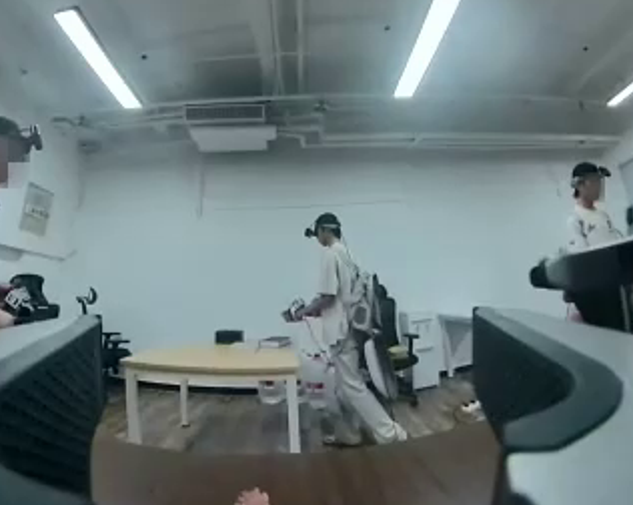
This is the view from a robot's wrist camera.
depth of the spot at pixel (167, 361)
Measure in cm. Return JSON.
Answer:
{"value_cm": 165.4}
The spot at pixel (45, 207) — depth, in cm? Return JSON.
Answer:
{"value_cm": 283.5}
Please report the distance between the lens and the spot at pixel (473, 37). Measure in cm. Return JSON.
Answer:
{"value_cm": 262.2}
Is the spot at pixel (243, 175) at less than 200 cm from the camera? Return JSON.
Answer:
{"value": false}
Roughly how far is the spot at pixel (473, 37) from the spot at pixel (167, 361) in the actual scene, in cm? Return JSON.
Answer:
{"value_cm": 415.0}
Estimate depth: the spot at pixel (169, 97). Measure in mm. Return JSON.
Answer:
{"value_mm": 3112}
